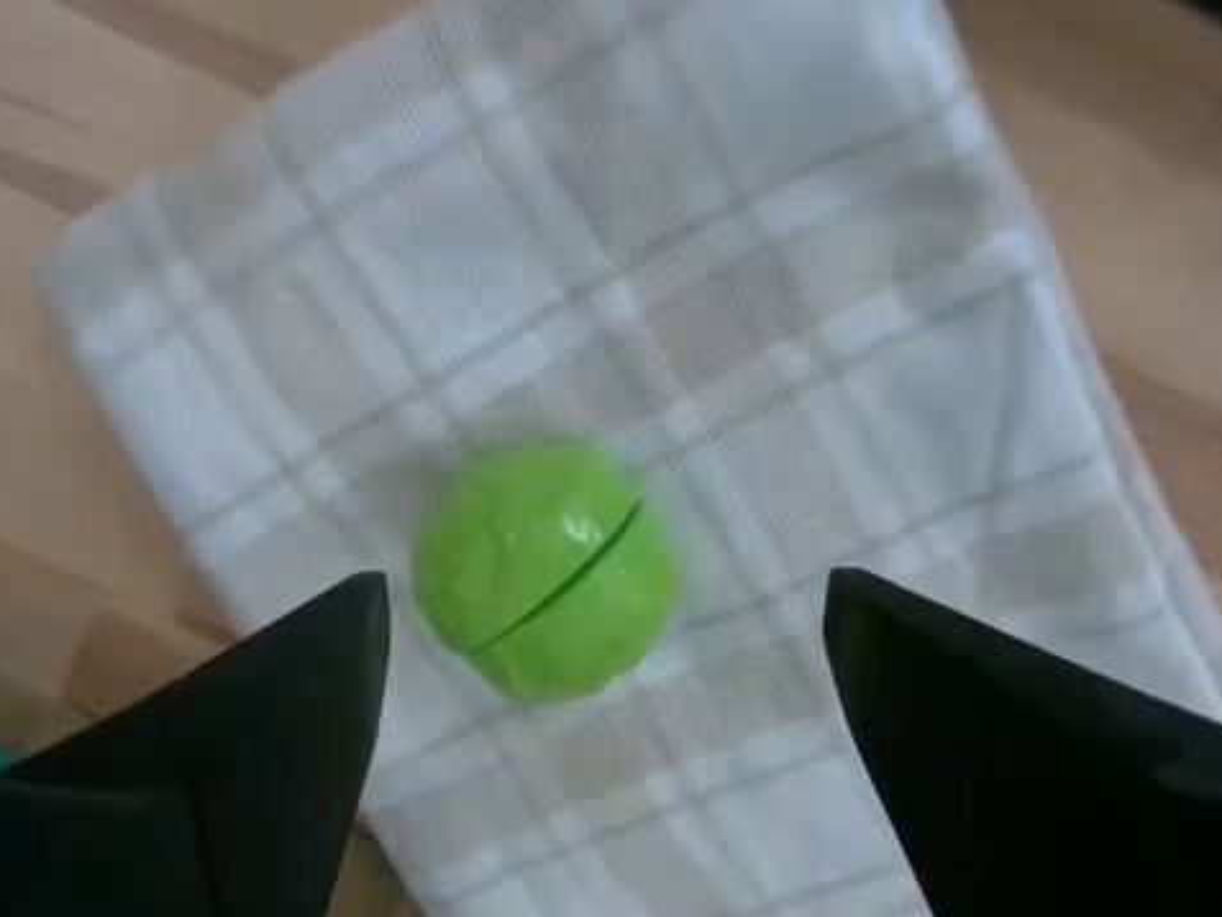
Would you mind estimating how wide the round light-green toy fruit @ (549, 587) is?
Something like 4.9 cm.
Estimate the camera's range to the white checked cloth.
16.4 cm or so.
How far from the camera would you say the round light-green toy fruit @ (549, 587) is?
That's 15.0 cm.
